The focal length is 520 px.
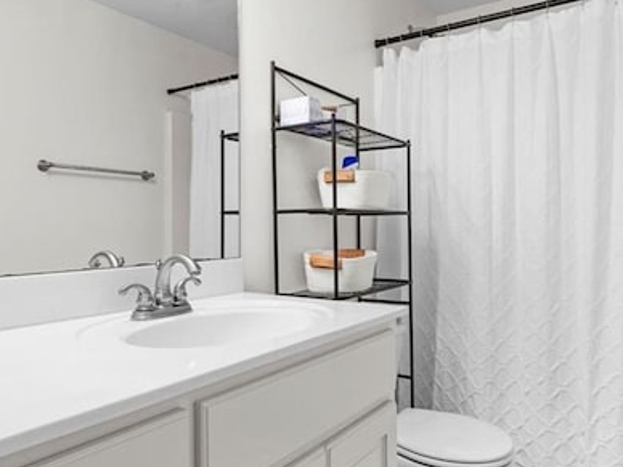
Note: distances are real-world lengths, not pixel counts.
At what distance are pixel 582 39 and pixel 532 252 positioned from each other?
788mm

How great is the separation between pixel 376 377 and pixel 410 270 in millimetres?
954

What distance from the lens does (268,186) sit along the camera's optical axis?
1.76 metres

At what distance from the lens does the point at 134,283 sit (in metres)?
1.34

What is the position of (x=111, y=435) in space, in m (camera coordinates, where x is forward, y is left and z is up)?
(0.64, 0.24, -0.25)

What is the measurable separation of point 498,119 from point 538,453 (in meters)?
1.26

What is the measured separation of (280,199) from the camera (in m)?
1.81

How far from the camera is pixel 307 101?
1.66 metres

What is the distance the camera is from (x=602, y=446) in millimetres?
1788

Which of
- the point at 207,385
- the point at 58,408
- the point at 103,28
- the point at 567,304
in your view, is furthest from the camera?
the point at 567,304

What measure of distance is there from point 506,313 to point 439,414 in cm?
47

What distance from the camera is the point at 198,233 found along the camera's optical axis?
1524 millimetres

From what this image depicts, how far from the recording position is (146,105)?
1.39 metres

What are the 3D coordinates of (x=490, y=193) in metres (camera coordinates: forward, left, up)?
(2.03, -0.70, 0.16)

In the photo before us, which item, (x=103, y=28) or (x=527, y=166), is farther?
(x=527, y=166)

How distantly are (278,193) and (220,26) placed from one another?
1.82 feet

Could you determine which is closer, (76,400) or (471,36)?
(76,400)

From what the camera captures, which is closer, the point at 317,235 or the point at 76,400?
the point at 76,400

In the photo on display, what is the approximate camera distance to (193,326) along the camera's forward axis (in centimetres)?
125

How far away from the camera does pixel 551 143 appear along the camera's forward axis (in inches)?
75.5

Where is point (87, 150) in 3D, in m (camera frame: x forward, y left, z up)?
(1.25, 0.53, 0.20)

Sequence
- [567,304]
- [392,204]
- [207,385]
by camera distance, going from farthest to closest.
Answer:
[392,204] > [567,304] > [207,385]

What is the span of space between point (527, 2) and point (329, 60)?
138cm
